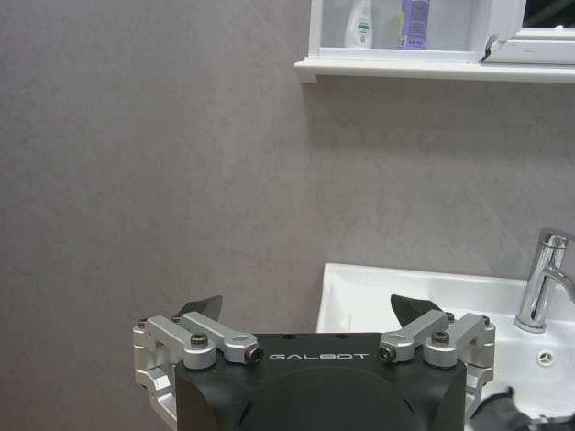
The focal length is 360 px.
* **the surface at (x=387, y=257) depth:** 29.5 inches.
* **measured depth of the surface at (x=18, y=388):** 37.8 inches.
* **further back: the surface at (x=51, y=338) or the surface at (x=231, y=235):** The surface at (x=51, y=338).
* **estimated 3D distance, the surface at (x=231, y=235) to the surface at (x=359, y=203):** 11.1 inches.
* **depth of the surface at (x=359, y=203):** 28.9 inches.
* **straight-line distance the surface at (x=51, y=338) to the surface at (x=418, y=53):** 41.2 inches.
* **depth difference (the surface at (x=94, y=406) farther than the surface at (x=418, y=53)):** 14.2 inches.
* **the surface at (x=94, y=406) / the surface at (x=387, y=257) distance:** 33.5 inches.
